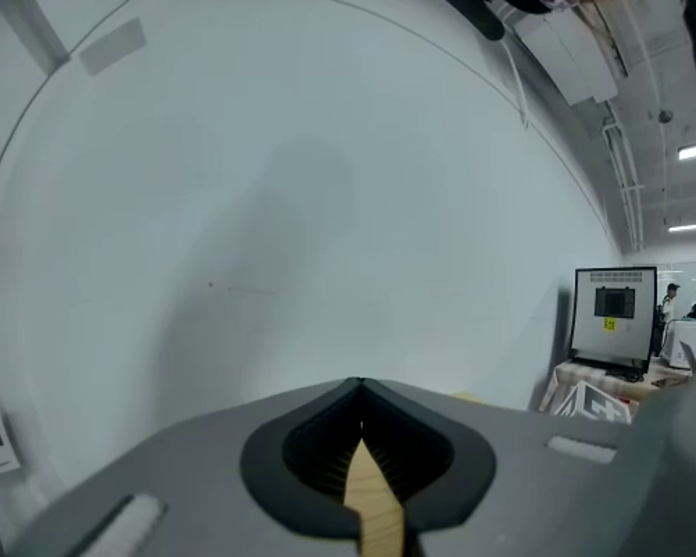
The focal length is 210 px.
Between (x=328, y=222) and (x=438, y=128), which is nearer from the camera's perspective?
(x=328, y=222)

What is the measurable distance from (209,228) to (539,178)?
1381 mm

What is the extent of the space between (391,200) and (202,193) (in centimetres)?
42.1

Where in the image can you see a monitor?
[614,317]

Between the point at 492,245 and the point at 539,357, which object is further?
the point at 539,357

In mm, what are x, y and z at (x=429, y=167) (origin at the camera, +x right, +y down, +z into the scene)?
(232, -318, 530)

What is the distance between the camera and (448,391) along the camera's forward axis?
541mm

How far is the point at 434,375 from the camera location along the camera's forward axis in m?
0.524

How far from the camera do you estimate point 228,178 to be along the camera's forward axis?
37.6cm

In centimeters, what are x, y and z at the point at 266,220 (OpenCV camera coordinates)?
(-16.6, -11.7, 40.1)

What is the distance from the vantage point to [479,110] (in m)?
0.635

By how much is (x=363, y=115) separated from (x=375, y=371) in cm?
65.2

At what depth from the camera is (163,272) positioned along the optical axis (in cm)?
33.6

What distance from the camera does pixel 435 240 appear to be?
52.8 centimetres

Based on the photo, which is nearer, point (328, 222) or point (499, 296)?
point (328, 222)

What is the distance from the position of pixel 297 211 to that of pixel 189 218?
8.70 inches

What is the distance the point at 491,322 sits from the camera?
0.600 m

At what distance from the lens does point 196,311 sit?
0.357 metres
